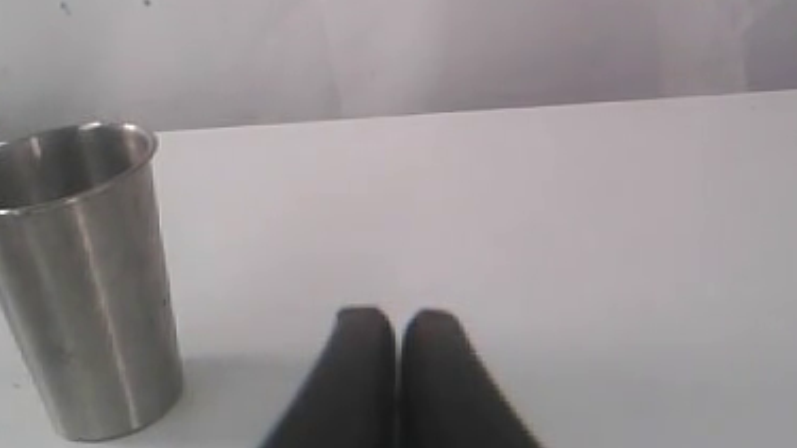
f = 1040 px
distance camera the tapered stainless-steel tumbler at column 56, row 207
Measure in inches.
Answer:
Somewhere near 14.3 inches.
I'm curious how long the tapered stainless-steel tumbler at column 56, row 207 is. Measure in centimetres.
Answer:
I make the tapered stainless-steel tumbler at column 56, row 207 about 12.8 centimetres.
